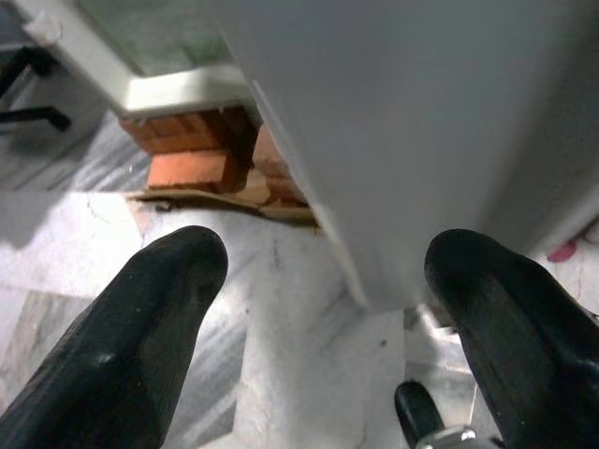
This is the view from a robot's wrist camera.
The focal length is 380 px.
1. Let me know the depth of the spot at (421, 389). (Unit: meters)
I'd say 0.663 metres.
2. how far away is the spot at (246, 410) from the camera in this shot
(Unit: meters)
Approximately 0.737 metres.
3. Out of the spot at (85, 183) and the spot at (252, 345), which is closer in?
That would be the spot at (252, 345).
